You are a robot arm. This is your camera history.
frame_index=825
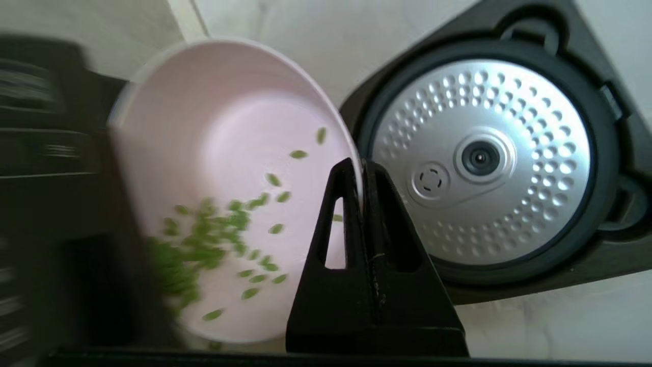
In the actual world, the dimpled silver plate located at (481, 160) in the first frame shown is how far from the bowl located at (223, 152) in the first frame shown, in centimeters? 24.7
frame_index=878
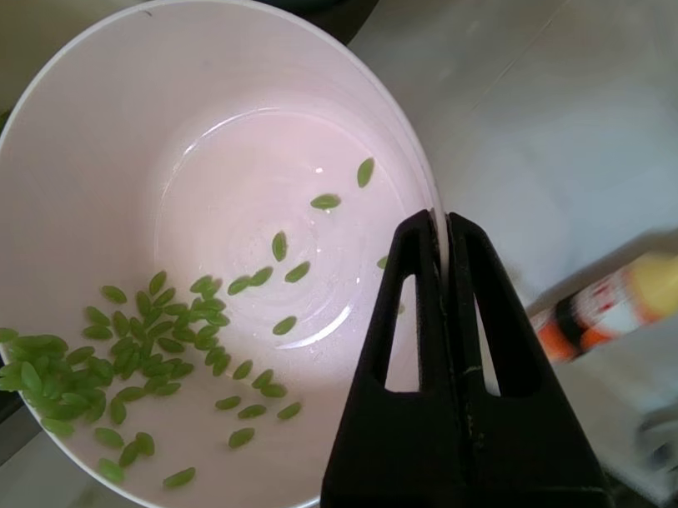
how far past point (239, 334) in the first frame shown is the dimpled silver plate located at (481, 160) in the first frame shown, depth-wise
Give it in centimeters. 17.6
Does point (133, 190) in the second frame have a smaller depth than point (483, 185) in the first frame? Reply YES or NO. YES
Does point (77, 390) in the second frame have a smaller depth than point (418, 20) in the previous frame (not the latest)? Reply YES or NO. YES
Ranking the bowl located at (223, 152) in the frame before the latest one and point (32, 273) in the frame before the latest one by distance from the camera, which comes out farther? bowl located at (223, 152) in the frame before the latest one
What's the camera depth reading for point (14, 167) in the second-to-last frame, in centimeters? 11.5
